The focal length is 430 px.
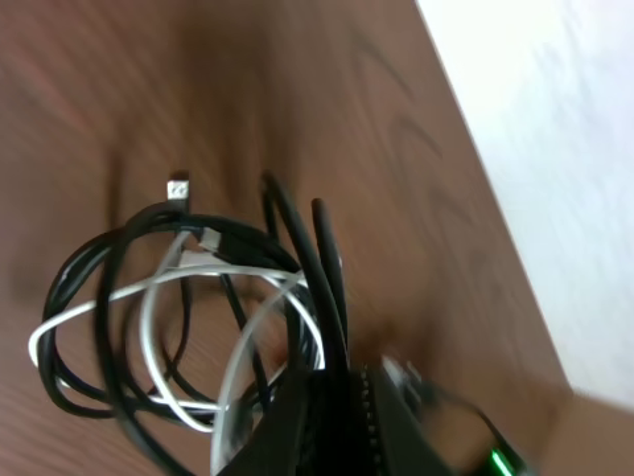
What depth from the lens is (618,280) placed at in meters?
0.574

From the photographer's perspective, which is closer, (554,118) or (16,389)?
(16,389)

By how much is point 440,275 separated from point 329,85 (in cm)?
27.8

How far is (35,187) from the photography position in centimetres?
25.7

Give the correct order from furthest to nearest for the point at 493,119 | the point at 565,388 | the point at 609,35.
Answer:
the point at 565,388 → the point at 493,119 → the point at 609,35

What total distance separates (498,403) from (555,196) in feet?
1.188

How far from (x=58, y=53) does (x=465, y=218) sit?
0.462 meters

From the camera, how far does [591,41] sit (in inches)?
14.57

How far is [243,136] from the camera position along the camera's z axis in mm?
336

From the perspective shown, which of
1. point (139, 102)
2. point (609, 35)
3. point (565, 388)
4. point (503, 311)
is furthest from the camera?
point (565, 388)

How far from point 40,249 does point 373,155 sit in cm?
29.1

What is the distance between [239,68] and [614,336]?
0.713m

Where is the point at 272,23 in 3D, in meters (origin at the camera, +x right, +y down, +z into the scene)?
(-0.034, -0.169, 0.339)

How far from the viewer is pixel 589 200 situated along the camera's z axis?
502 mm

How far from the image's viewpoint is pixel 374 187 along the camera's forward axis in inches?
17.19

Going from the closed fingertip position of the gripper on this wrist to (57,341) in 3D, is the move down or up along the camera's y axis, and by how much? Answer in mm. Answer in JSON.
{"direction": "down", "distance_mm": 31}

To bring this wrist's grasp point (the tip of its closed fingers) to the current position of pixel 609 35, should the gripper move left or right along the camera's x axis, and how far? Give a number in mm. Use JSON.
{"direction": "right", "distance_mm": 250}

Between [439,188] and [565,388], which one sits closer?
[439,188]

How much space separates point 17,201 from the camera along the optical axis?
0.829 feet

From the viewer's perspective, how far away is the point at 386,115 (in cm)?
43.4

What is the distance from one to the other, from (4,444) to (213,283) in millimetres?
156

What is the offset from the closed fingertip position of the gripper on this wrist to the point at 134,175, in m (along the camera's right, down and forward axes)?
(-0.125, -0.075, 0.195)

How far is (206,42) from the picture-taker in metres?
0.309

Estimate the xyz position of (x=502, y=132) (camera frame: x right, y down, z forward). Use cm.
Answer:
(22.4, -12.7, 50.4)

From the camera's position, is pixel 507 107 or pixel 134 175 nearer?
pixel 134 175

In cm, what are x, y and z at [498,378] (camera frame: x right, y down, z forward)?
(29.4, 22.7, 67.6)

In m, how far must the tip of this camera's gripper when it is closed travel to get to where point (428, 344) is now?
0.472
